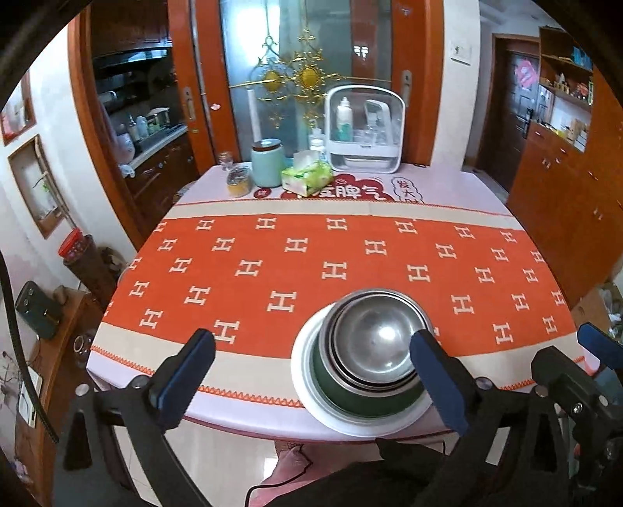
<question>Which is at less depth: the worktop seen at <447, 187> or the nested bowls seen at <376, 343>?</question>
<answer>the nested bowls</answer>
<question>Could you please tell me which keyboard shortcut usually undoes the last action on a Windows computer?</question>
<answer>Ctrl + Z</answer>
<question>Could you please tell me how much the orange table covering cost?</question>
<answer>I'm afraid I can't tell its price from the photo.</answer>
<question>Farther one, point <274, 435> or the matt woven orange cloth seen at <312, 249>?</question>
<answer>the matt woven orange cloth seen at <312, 249></answer>
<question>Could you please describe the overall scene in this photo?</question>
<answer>A table with an orange and cream patterned covering stands in a home, with a stack of metal bowls on a white plate near its front edge. Jars, a tissue packet and a clear-fronted white container sit towards the back. Behind the table are wooden doors with a gold-coloured decoration, and there are wooden cabinets on the right.</answer>
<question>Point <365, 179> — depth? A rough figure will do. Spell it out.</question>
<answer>seventy-three centimetres</answer>
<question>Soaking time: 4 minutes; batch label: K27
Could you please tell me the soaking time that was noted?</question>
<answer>The noted soaking time is 4 minutes.</answer>
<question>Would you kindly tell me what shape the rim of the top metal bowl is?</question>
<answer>The rim of the top metal bowl is round.</answer>
